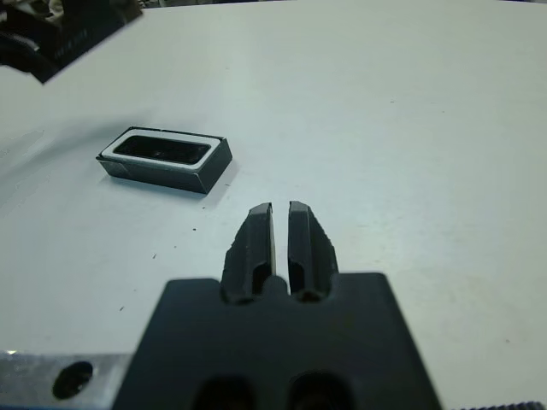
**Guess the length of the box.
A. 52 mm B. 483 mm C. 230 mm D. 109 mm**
D

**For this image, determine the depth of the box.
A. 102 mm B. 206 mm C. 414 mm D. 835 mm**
B

